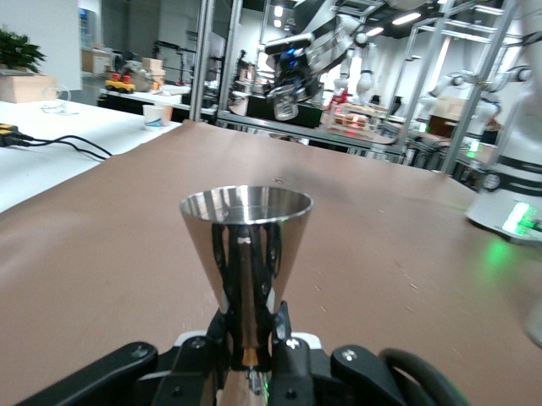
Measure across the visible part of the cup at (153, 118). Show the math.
Actual size ≈ 8.6 cm
Endpoints: (153, 106), (153, 130)
Size in pixels = 130 - 106 = 24 px
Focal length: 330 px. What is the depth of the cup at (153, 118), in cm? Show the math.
Depth = focal length × actual size / size in pixels = 330 × 8.6 / 24 = 118.2 cm
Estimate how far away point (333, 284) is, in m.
0.475
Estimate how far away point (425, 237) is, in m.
0.720
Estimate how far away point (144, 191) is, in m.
0.652
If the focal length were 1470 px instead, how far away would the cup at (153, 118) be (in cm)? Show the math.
Depth = focal length × actual size / size in pixels = 1470 × 8.6 / 24 = 526.8 cm
